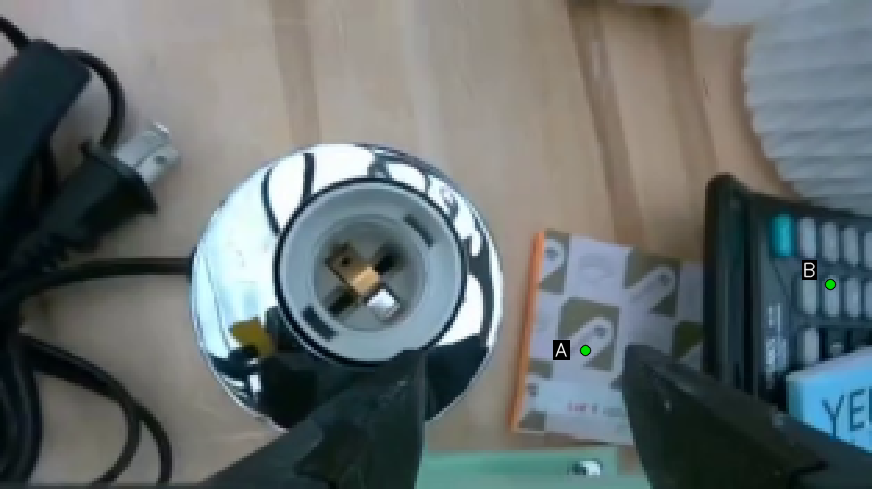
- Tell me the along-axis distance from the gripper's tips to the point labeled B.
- Roughly 3.9 inches.
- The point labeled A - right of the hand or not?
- Yes.
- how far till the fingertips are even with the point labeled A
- Roughly 3.2 inches.
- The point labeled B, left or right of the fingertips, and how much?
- Right 5.0 inches.
